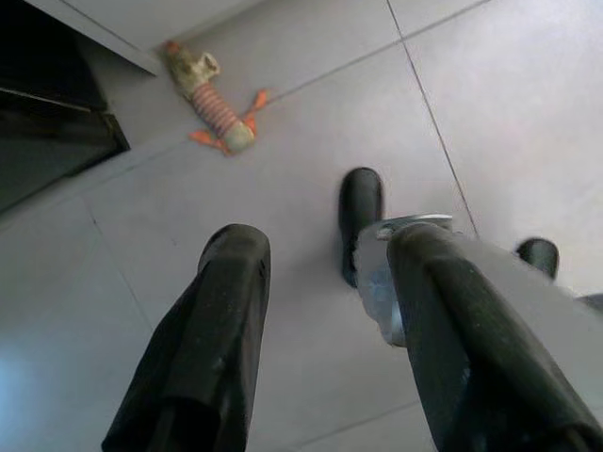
Input: Camera-to-small orange-striped toy @ (212,104) range? A rough figure will do.
Output: 0.57m.
Input: Is the surface at (276,173) farther from the camera than the surface at (67,103)?
Output: Yes.
Input: Which is farther from the spot the photo was taken from, the surface at (130,28) or the surface at (310,57)?
Output: The surface at (310,57).
Input: What depth would a depth sensor at the camera report for the surface at (203,170)? A rough figure will do.
Output: 0.61m.
Input: Roughly how far is the small orange-striped toy @ (212,104) from the surface at (390,151) in the actual scene? A rough figure will do.
Output: 0.28m.
Input: Give me the range from the camera to the surface at (68,190). A rough figure will do.
Output: 0.63m.
Input: Straight-line distance, the surface at (276,173) to the surface at (68,190)? A rough figure will do.
Output: 0.35m.
